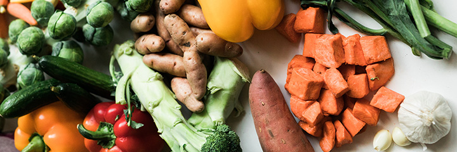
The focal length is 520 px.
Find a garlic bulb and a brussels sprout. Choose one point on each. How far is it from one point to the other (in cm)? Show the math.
Garlic bulb: at (424, 117), depth ≈ 49.5 cm
Brussels sprout: at (68, 50), depth ≈ 61.7 cm
Difference across the image ≈ 38.4 cm
Depth difference = 61.7 - 49.5 = 12.2 cm
Straight-line distance = √(difference across the image² + depth difference²) = √(38.4² + 12.2²) = 40.3 cm
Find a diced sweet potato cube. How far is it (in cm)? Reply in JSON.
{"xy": [305, 83], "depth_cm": 52.7}
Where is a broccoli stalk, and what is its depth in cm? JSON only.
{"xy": [221, 93], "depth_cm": 56.7}
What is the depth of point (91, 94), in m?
0.62
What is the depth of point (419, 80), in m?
0.52
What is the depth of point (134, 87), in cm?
58.7
